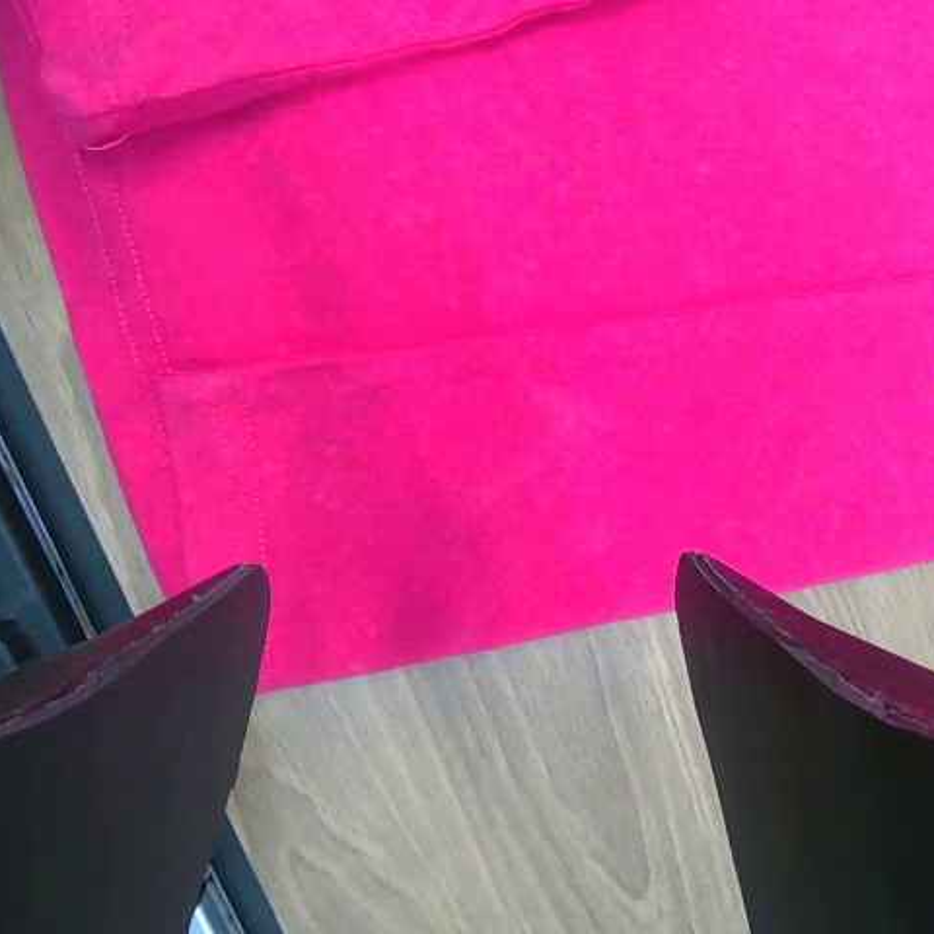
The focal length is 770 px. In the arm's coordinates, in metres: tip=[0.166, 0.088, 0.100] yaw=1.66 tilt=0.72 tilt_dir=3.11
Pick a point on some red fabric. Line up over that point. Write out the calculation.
Red fabric: pixel (512, 312)
Spot straight below the gripper: (451, 498)
Error right in the picture ≈ 0.018 m
Error up in the picture ≈ 0.053 m
Picture right, in the arm's axes = (cos(yaw), sin(yaw)) = (cos(1.66), sin(1.66)) = (-0.089, 0.996)
Picture up, in the arm's axes = (-sin(yaw), cos(yaw)) = (-0.996, -0.089)
Move = error right · picture right + error up · picture up = 0.018 · (-0.089, 0.996) + 0.053 · (-0.996, -0.089) = (-0.054, 0.013) m
Goal = tip + move = (0.166, 0.088) + (-0.054, 0.013) = (0.112, 0.101) m
Distance to move = √((-0.054)² + 0.013²) = 0.056 m
Lined up to begin with (within 0.02 m)? 0.056 ≥ 0.02, so no
